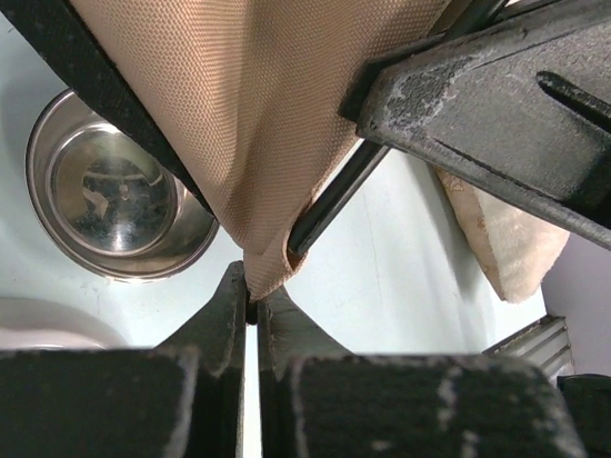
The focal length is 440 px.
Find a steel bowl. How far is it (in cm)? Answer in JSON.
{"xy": [113, 209], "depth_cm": 26.8}
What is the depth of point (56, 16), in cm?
8.2
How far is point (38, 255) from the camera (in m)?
0.24
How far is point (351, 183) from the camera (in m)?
0.10
